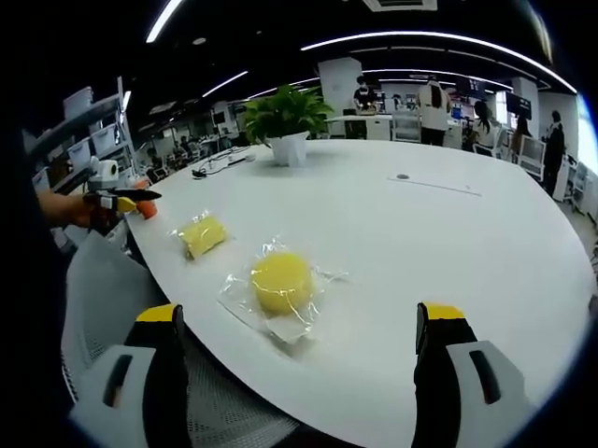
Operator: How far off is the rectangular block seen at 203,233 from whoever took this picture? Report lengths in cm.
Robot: 35.6 centimeters
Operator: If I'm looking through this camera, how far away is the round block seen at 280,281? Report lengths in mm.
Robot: 224 millimeters
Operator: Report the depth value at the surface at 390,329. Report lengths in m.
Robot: 0.179 meters
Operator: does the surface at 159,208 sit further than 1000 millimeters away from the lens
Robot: no
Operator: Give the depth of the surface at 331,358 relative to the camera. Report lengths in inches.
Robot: 6.5 inches
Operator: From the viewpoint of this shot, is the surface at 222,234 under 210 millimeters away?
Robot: no
